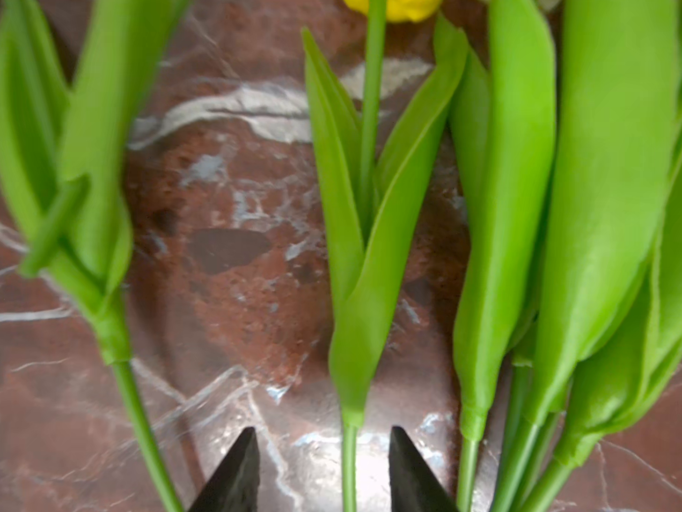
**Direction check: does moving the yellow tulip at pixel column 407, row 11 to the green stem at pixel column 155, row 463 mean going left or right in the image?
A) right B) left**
B

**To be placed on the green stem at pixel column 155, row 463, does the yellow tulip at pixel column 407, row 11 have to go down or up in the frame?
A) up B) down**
B

